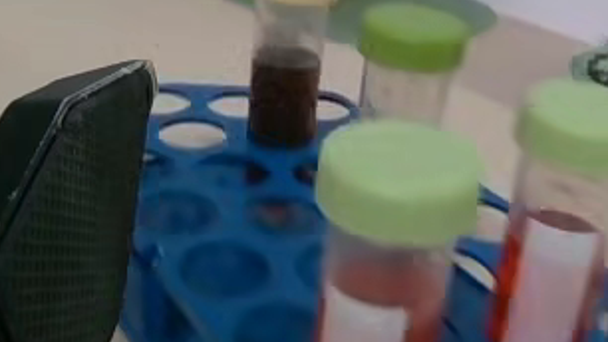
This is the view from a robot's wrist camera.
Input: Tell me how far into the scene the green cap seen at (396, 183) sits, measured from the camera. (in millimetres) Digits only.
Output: 151
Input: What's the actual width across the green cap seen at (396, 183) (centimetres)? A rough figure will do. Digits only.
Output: 3
